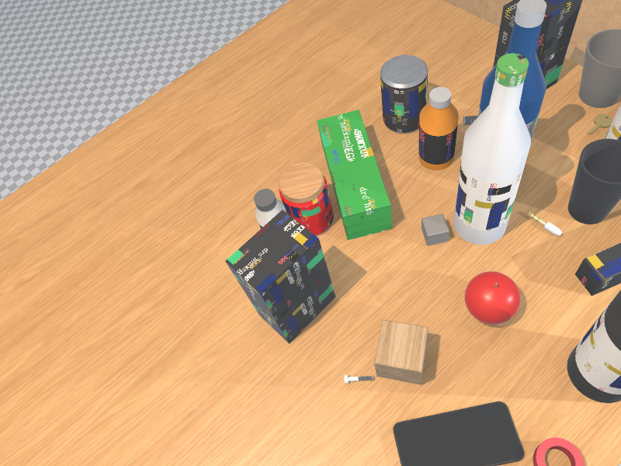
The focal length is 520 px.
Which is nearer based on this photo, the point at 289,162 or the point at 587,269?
the point at 587,269

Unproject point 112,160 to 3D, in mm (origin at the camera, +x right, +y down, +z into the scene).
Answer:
(-368, -135, 973)

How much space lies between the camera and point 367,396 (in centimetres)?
67.6

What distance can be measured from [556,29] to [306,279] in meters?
0.533

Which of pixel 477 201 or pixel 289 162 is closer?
pixel 477 201

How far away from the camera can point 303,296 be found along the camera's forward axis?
2.215 ft

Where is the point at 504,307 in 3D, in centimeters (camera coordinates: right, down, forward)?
(24.2, 9.3, 65.1)

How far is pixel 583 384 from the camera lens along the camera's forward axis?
618 millimetres

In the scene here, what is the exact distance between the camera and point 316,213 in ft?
2.501

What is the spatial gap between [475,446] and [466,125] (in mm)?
511

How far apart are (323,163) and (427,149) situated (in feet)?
0.584

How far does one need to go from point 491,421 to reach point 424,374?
0.315 feet

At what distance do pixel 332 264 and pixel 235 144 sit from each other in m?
0.310

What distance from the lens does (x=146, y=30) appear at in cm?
222.1

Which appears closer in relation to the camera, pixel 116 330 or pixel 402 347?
pixel 402 347

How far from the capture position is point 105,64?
2.144 m

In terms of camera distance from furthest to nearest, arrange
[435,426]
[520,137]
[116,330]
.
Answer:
[116,330], [435,426], [520,137]

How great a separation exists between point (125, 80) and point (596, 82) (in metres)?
1.764

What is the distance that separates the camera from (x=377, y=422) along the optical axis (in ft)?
2.156

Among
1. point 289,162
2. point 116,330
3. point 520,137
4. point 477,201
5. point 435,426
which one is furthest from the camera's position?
point 289,162

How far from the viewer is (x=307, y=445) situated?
2.153 ft

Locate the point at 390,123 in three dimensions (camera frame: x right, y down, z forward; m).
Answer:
(0.136, -0.184, 0.883)

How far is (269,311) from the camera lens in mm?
639
